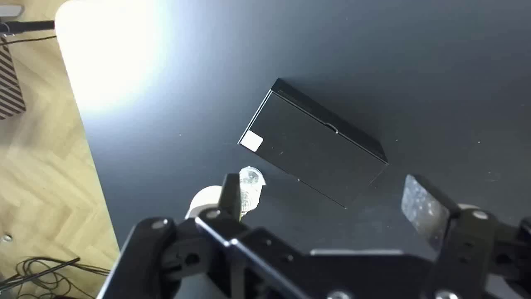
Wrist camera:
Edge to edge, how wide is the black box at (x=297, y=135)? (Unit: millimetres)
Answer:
116
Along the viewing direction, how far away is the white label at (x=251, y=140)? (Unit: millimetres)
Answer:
458
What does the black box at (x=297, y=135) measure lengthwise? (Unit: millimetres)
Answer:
199
